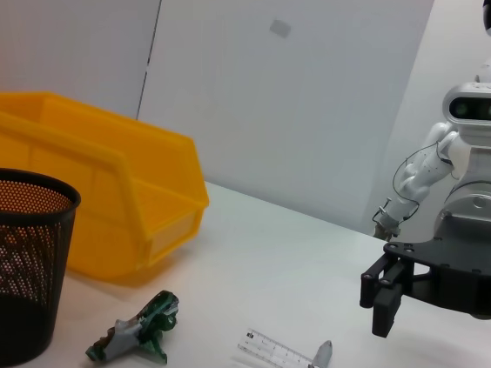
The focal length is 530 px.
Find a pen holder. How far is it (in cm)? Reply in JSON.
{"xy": [10, 269], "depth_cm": 31.9}
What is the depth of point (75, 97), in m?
0.714
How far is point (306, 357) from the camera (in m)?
0.430
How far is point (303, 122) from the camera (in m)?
0.849
